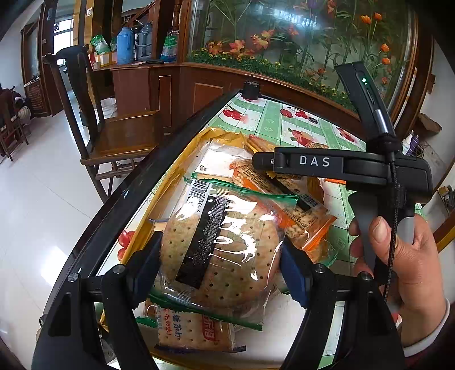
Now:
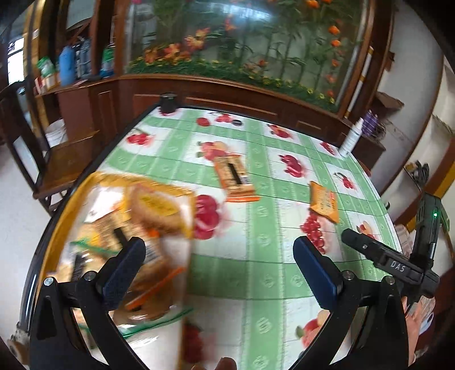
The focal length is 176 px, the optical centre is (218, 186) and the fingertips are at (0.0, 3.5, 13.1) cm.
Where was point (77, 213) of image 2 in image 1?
[190, 162]
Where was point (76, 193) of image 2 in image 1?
[194, 140]
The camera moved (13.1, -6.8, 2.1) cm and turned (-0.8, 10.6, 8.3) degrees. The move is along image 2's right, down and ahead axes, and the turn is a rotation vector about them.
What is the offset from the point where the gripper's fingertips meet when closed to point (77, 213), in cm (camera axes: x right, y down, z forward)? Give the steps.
Same point in image 1: (190, 162)
Lens distortion: too large to triangulate
Depth by eye ≈ 20.0 cm
Right of the camera ≈ -21.5 cm
Down from the camera ≈ 4.0 cm
Offset = (right, down, depth) - fingertips = (-21.5, 4.0, 20.0) - (0.0, 3.5, 13.1) = (-21.5, 0.5, 6.9) cm
Between the fingers? no
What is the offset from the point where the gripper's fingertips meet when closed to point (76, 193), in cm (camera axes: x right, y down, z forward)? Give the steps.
Same point in image 1: (194, 140)
Lens distortion: too large to triangulate
Depth by eye ≈ 20.2 cm
Right of the camera ≈ -21.5 cm
Down from the camera ≈ 1.0 cm
Offset = (right, down, depth) - fingertips = (-21.5, 1.0, 20.2) - (0.0, 3.5, 13.1) = (-21.5, -2.5, 7.1) cm
Between the fingers? no
